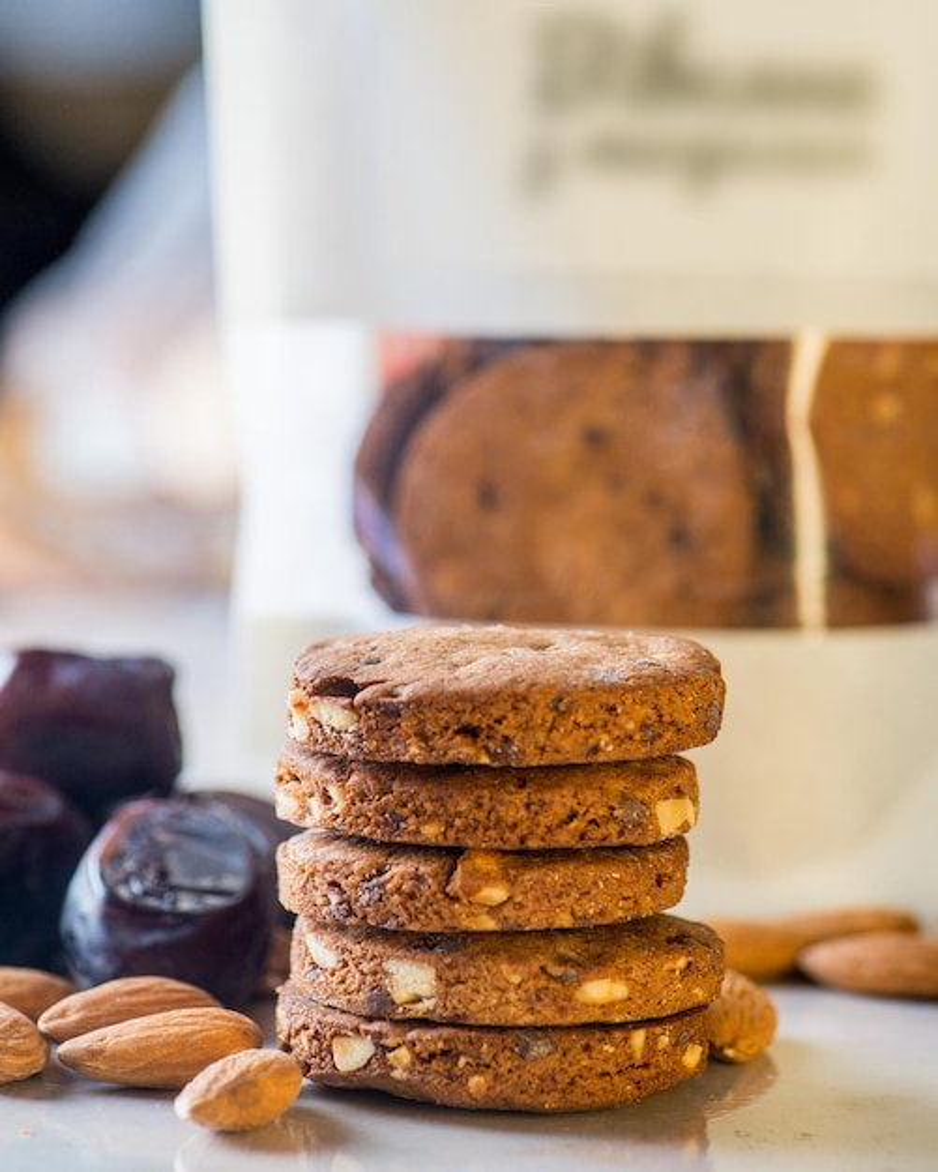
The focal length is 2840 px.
Operator: I want to know how far the whole almond at column 160, row 1047 is from the camera. Round it.
Robot: 33 centimetres.
Operator: Give me the direct distance from the whole almond at column 160, row 1047 to the cookie at column 506, row 695. Round it.
Robot: 6 centimetres.
Operator: Report the depth value at the dark dried fruit at column 171, row 899. Round it.
Robot: 37 centimetres.
Operator: camera to the cookie at column 506, row 695 distance pls
Round it.
Robot: 32 centimetres.
Operator: What's the distance from my viewpoint to the point at column 571, row 525? Round it.
Robot: 43 centimetres.
Operator: Tell me the distance between the point at column 704, row 186 and the dark dried fruit at column 171, row 899. Round it.
Robot: 14 centimetres.
